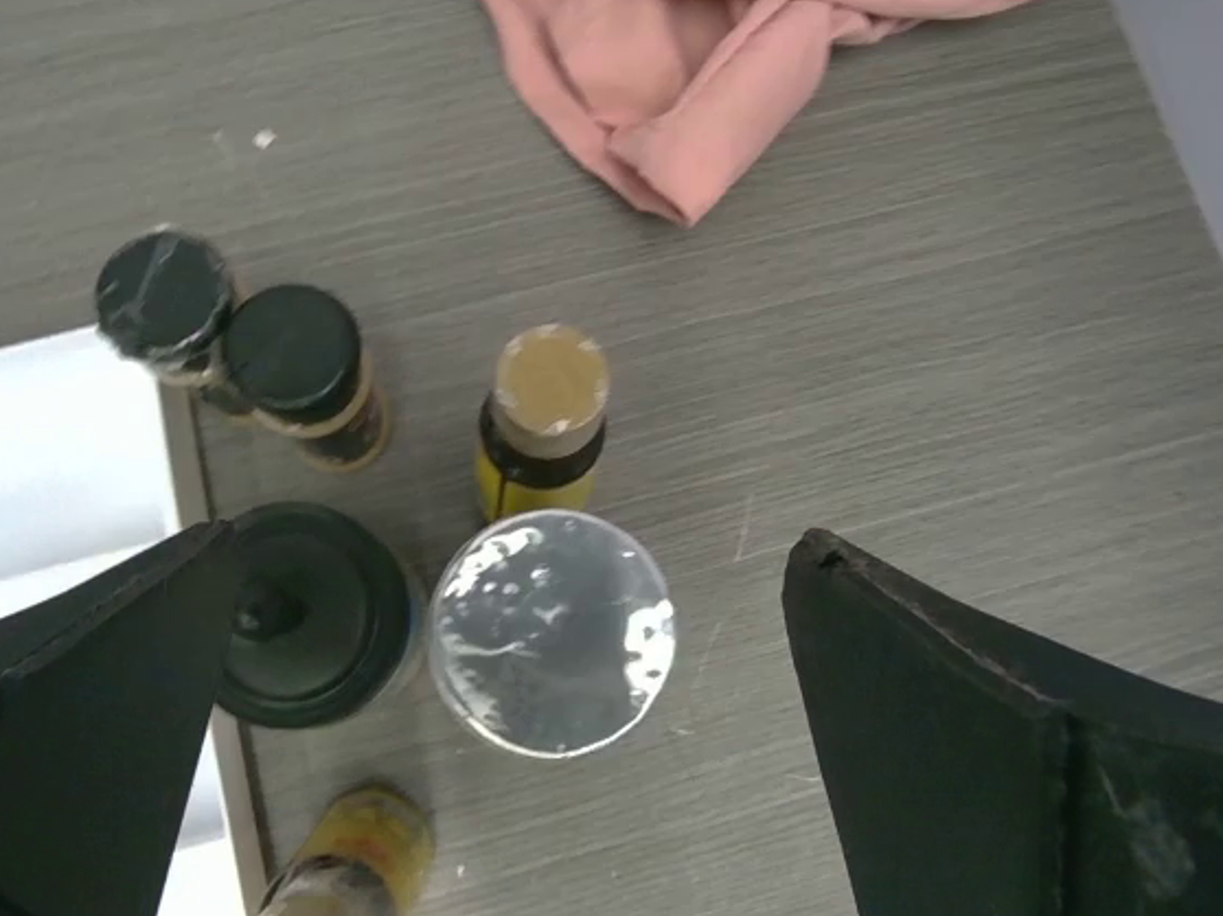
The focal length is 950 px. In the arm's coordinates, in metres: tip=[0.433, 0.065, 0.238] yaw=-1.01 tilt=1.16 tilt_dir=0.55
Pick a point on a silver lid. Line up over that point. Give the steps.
Silver lid: at (549, 608)
Spot straight below the gripper: (503, 600)
Error right in the image ≈ 0.011 m
Error up in the image ≈ -0.002 m
Image right, in the arm's axes = (cos(yaw), sin(yaw)) = (cos(-1.01), sin(-1.01)) = (0.532, -0.847)
Image up, in the arm's axes = (-sin(yaw), cos(yaw)) = (0.847, 0.532)
Move = error right * image right + error up * image up = 0.011 * (0.532, -0.847) + (-0.002) * (0.847, 0.532) = (0.004, -0.010) m
Goal = tip + move = (0.433, 0.065) + (0.004, -0.010) = (0.437, 0.055) m
Length of the move = sqrt(0.004^2 + (-0.010)^2) = 0.011 m
Lined up already (within 0.02 m)? 0.011 < 0.02, so yes
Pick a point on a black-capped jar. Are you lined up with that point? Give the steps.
Black-capped jar: at (296, 358)
Spot straight below the gripper: (503, 600)
Error right in the image ≈ -0.060 m
Error up in the image ≈ 0.074 m
Image right, in the arm's axes = (cos(yaw), sin(yaw)) = (cos(-1.01), sin(-1.01)) = (0.532, -0.847)
Image up, in the arm's axes = (-sin(yaw), cos(yaw)) = (0.847, 0.532)
Move = error right * image right + error up * image up = -0.060 * (0.532, -0.847) + 0.074 * (0.847, 0.532) = (0.031, 0.090) m
Goal = tip + move = (0.433, 0.065) + (0.031, 0.090) = (0.464, 0.155) m
Length of the move = sqrt(0.031^2 + 0.090^2) = 0.095 m
Lined up (within 0.02 m)? 0.095 >= 0.02, so no
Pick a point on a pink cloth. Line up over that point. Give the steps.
Pink cloth: at (671, 1)
Spot straight below the gripper: (503, 600)
Error right in the image ≈ 0.069 m
Error up in the image ≈ 0.259 m
Image right, in the arm's axes = (cos(yaw), sin(yaw)) = (cos(-1.01), sin(-1.01)) = (0.532, -0.847)
Image up, in the arm's axes = (-sin(yaw), cos(yaw)) = (0.847, 0.532)
Move = error right * image right + error up * image up = 0.069 * (0.532, -0.847) + 0.259 * (0.847, 0.532) = (0.256, 0.079) m
Goal = tip + move = (0.433, 0.065) + (0.256, 0.079) = (0.689, 0.144) m
Length of the move = sqrt(0.256^2 + 0.079^2) = 0.268 m
Lined up already (within 0.02 m)? 0.268 >= 0.02, so no
